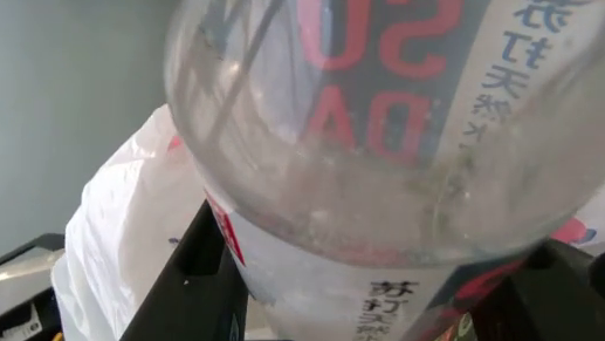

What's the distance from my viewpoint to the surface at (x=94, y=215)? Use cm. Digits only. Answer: 15.8
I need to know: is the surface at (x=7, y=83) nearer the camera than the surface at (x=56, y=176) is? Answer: No.
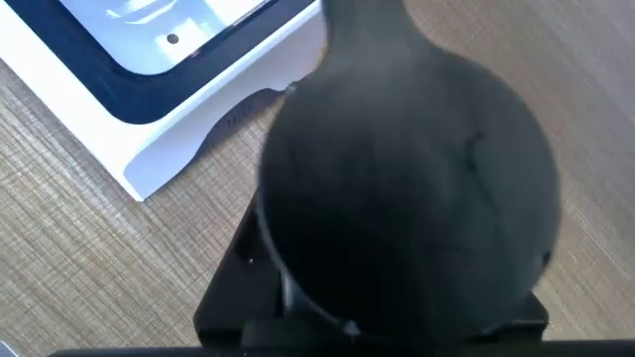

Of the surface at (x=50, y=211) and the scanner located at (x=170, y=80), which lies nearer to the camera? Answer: scanner located at (x=170, y=80)
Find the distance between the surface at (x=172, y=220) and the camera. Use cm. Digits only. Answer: 14.4
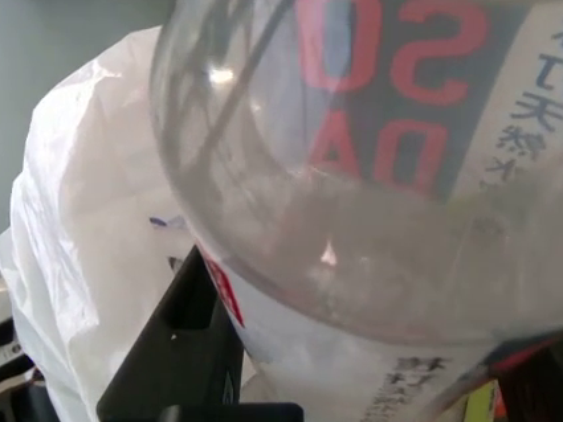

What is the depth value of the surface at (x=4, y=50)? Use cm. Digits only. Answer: 142.5
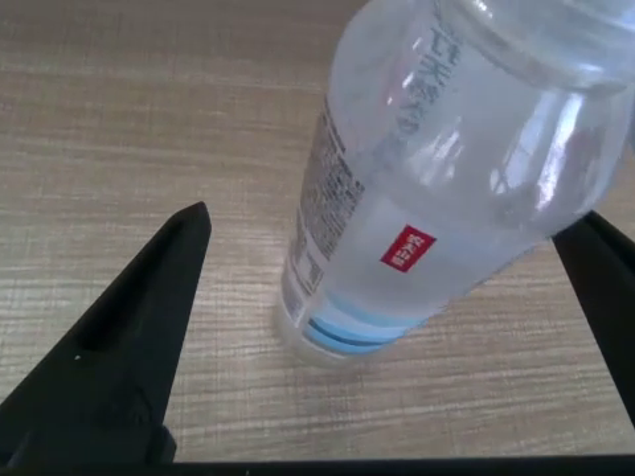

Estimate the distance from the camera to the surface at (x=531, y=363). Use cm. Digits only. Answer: 22.4
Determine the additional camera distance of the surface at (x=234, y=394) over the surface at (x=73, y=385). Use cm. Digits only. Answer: 12.2
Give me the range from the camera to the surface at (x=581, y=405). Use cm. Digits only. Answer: 22.0
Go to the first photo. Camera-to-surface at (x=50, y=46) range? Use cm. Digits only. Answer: 138.9
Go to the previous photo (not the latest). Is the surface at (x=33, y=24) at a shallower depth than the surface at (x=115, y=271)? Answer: No.
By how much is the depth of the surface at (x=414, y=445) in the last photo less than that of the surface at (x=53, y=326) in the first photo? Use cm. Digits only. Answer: 51.0
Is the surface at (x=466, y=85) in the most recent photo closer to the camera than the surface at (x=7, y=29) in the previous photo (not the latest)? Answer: Yes.
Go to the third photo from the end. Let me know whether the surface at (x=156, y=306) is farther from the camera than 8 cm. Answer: Yes.
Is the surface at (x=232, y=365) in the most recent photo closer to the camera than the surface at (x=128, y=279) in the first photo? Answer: No.
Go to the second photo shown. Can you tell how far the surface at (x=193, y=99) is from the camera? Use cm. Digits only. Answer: 9.7
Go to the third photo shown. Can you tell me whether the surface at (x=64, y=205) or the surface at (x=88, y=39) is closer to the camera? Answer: surface at (x=64, y=205)
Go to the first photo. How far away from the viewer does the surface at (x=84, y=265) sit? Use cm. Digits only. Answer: 17.2
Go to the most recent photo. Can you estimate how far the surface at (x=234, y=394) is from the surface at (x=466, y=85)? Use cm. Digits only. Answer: 16.9
